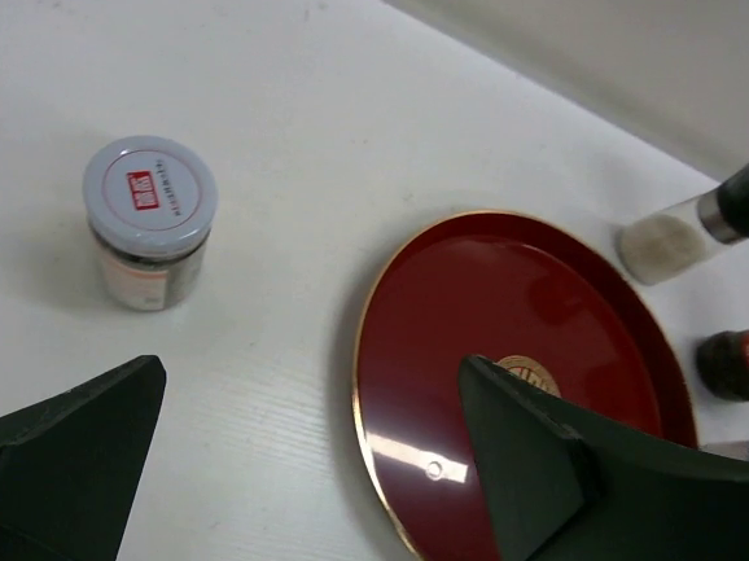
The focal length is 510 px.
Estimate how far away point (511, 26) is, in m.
0.509
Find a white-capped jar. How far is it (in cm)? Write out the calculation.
Position in the image: (150, 200)
Opposite edges: (94, 237), (216, 204)
Size in pixels = sqrt((216 - 94)^2 + (237 - 204)^2) = 126 px
Real size ≈ 6.0 cm
Distance from the camera = focal length * real size / size in pixels = 510 * 6.0 / 126 = 24.3 cm
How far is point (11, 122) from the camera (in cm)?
32.6
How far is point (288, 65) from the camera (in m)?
0.419
